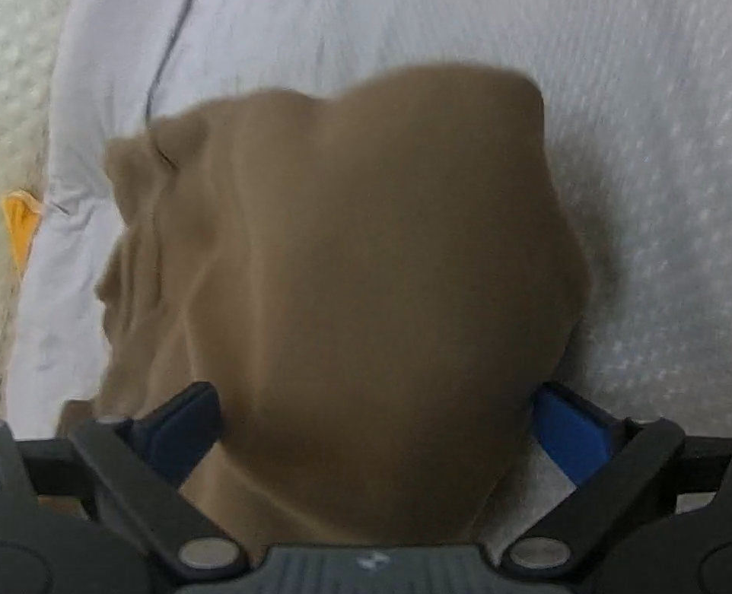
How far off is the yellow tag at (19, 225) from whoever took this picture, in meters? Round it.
Roughly 0.89 meters.
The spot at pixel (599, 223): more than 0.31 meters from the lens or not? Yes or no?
No.
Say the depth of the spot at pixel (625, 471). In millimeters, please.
Roughly 75 millimeters.
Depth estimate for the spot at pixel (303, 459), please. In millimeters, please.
Roughly 136 millimeters.
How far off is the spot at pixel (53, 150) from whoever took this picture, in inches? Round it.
Roughly 28 inches.
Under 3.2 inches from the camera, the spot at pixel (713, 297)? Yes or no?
No.
